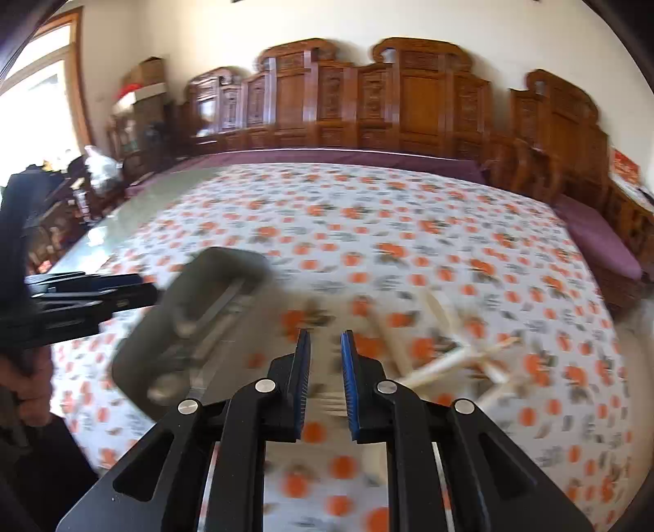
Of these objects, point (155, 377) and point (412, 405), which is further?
point (155, 377)

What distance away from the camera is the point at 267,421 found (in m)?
0.062

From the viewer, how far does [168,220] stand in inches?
19.64

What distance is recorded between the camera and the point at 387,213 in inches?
16.79

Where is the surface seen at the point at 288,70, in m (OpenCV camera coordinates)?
(-0.208, -1.157, 1.059)

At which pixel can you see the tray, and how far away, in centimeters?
(155, 327), 23.5 centimeters

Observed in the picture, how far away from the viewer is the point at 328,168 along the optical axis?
24.71 inches

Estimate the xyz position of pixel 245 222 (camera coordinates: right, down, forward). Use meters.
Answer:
(-0.149, -0.100, 0.444)

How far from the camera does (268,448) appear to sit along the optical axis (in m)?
0.170

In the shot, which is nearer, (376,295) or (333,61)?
(376,295)

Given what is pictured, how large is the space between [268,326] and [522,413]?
0.278m

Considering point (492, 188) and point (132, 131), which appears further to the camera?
point (132, 131)

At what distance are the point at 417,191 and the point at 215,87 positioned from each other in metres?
1.634

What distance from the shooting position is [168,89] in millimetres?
1328

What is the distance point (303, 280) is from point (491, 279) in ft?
0.840

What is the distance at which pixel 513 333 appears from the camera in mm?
226

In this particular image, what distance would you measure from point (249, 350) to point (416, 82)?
51.41 inches

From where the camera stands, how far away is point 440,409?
66 millimetres
